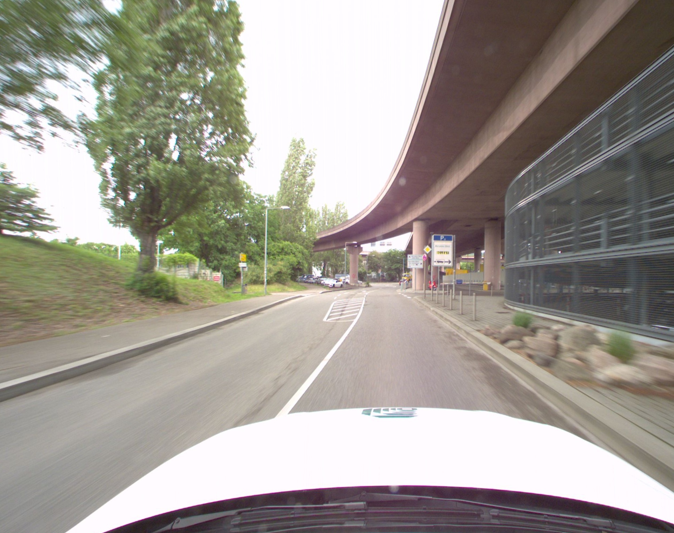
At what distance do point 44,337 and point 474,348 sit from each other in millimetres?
10695

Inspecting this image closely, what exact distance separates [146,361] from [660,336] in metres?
10.5

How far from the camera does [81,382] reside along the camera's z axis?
233 inches

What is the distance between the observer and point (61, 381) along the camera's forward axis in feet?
19.6

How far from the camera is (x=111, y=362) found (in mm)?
7074

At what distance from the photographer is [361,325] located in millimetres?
11662

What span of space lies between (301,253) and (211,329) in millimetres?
39613

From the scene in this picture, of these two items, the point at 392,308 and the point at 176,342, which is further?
the point at 392,308

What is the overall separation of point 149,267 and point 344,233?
61.3 metres

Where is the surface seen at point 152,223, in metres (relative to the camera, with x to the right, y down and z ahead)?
(-8.68, -2.03, 18.04)

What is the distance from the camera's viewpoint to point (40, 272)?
48.9ft

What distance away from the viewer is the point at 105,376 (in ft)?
20.5

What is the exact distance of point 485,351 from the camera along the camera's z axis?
6.64m

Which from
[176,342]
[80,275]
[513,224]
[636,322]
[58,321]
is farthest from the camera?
[80,275]

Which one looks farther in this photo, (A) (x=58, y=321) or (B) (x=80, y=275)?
(B) (x=80, y=275)

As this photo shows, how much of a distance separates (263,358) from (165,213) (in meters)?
13.7

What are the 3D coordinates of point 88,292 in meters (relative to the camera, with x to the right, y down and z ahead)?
(-9.80, 1.07, 15.32)

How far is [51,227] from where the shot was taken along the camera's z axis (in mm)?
17529

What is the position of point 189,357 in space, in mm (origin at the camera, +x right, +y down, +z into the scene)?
(-2951, 1854, 7488)

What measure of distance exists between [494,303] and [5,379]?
17900 millimetres

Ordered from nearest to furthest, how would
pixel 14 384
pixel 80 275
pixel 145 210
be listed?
pixel 14 384 → pixel 80 275 → pixel 145 210

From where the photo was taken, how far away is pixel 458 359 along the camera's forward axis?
614cm
